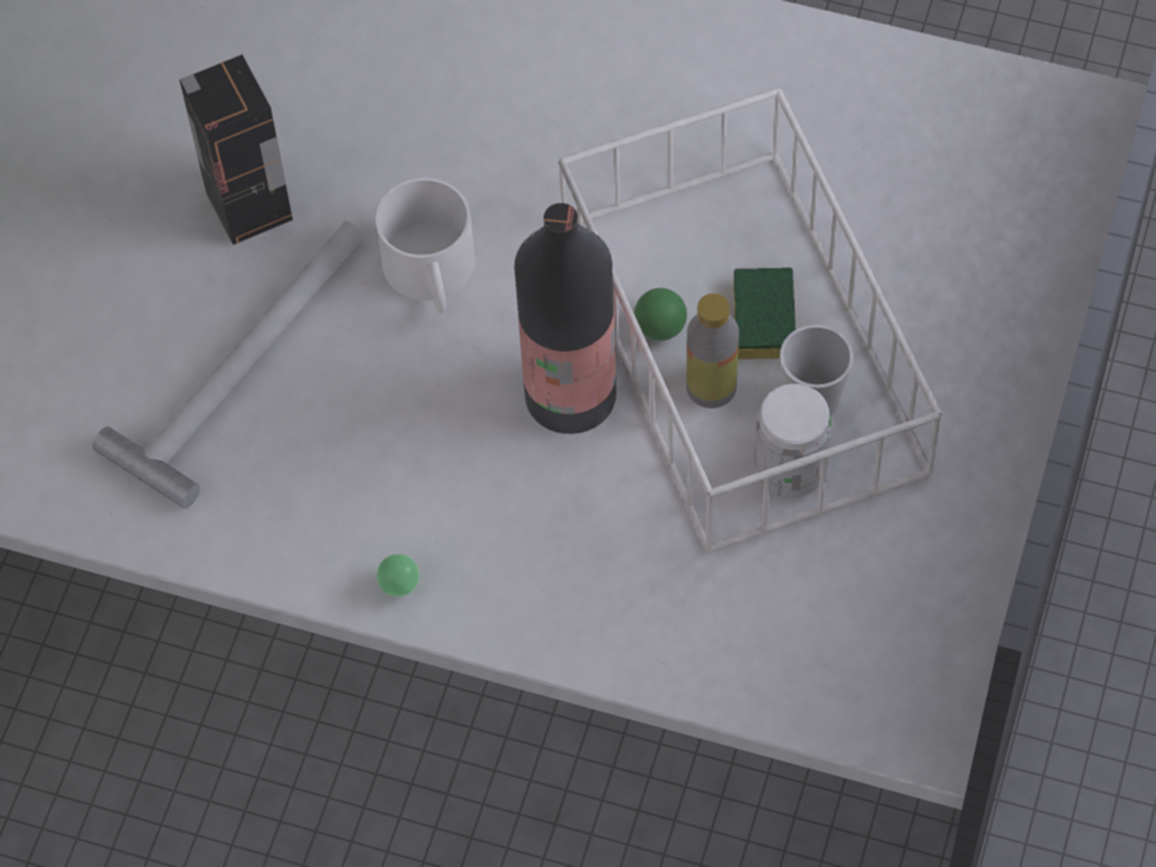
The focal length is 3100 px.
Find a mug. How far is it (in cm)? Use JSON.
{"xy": [426, 240], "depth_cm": 305.1}
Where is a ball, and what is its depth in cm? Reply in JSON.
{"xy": [661, 314], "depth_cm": 295.2}
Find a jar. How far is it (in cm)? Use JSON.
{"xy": [792, 437], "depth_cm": 281.7}
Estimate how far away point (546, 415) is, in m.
2.93
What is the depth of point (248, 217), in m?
3.03
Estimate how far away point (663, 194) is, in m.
3.07
